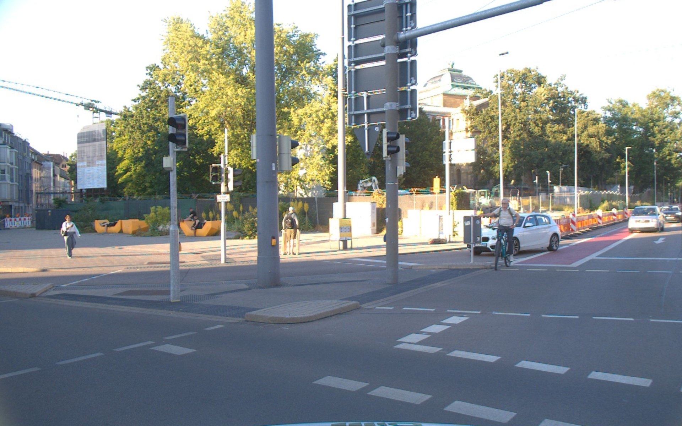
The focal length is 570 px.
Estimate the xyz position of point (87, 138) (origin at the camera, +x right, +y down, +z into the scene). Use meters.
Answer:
(-26.03, -6.80, 57.54)

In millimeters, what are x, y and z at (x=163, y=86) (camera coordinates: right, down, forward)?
(-19516, -12500, 60982)

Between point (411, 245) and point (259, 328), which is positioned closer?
point (259, 328)

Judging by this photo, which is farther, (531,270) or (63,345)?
(531,270)

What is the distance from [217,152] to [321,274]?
43.5 m

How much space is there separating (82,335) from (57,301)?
13.1 feet

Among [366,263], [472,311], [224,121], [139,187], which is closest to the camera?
[472,311]

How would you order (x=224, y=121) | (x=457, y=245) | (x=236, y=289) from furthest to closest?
(x=224, y=121) → (x=457, y=245) → (x=236, y=289)

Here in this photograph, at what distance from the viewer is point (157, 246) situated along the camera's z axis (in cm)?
2983

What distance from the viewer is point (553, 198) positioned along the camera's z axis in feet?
235

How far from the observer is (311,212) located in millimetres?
39580

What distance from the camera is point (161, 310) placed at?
961cm

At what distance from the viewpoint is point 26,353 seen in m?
6.61

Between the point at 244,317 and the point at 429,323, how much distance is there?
2737mm

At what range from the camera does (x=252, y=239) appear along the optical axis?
109ft

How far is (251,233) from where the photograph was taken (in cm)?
3347

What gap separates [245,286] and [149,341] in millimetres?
5654

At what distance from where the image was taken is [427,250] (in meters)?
23.0

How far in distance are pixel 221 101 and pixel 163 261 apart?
3318 cm

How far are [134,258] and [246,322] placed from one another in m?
16.5

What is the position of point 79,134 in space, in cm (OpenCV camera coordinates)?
(-2721, -731, 5839)

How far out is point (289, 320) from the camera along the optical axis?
792 centimetres

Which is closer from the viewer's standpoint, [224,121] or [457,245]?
[457,245]
